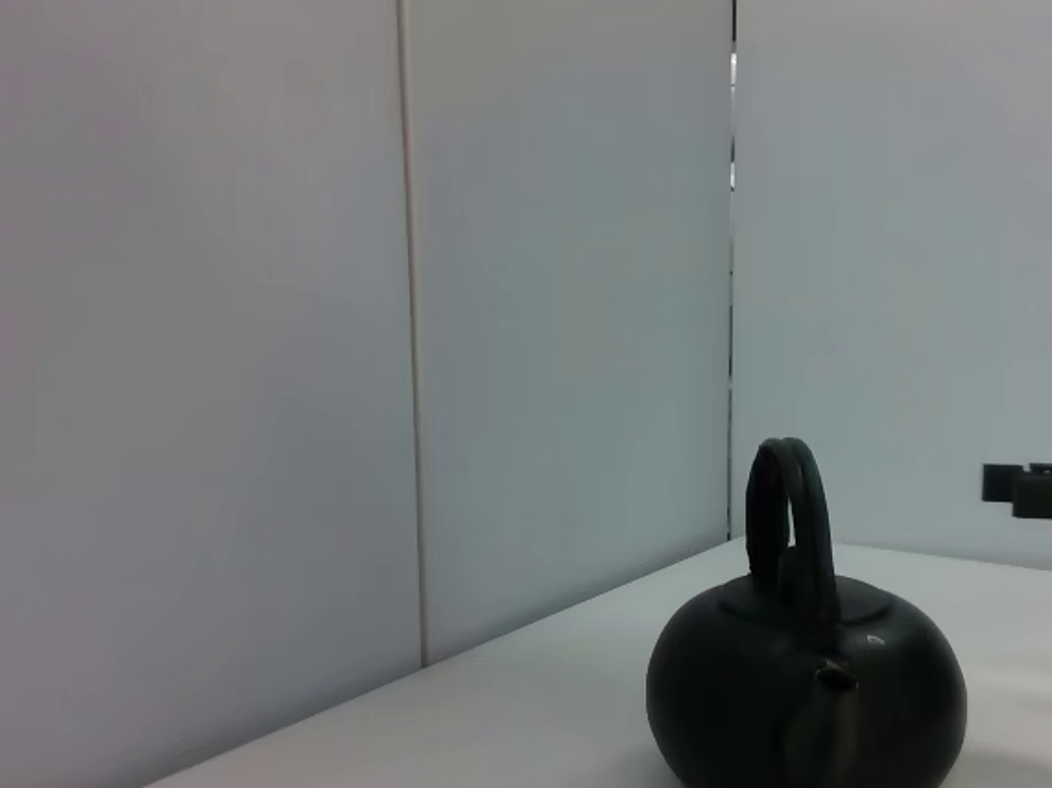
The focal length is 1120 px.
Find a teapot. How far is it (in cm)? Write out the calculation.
Location: (805, 698)
Endpoints: (662, 754), (886, 592)
Size in the image = sqrt((886 - 662)**2 + (754 - 592)**2) = 276 px
Physical size ~ 11.8 cm
Depth = focal length * physical size / size in the image = 1120 * 11.8 / 276 = 47.9 cm
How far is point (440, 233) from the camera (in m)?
0.663
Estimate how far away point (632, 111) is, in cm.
82.2
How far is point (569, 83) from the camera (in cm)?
75.5
